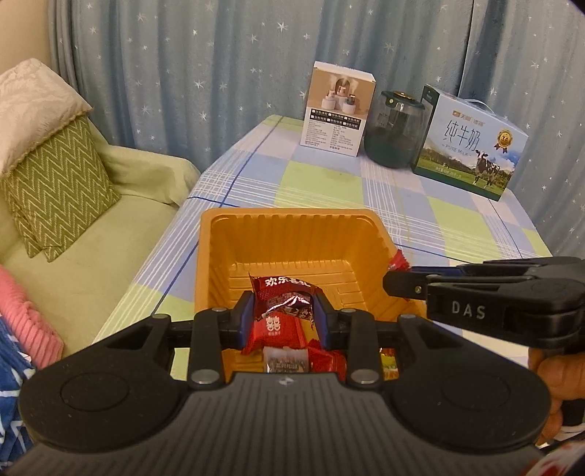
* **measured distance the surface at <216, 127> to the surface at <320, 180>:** 55 cm
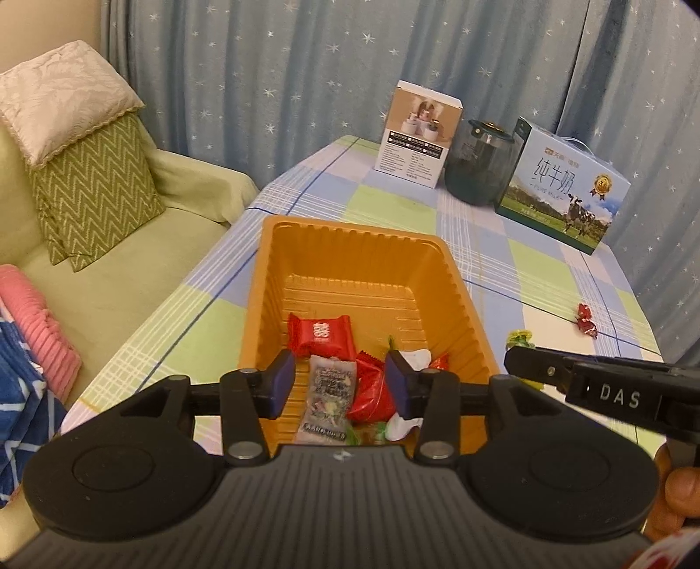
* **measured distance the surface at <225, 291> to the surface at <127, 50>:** 115 cm
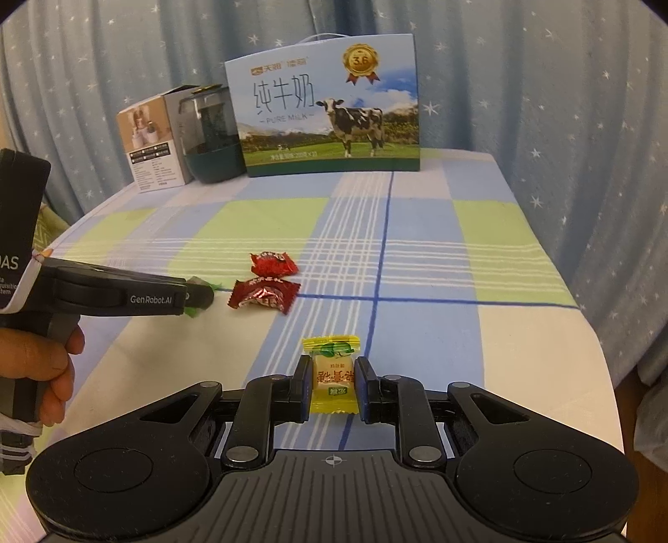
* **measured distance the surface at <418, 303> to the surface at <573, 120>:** 57 cm
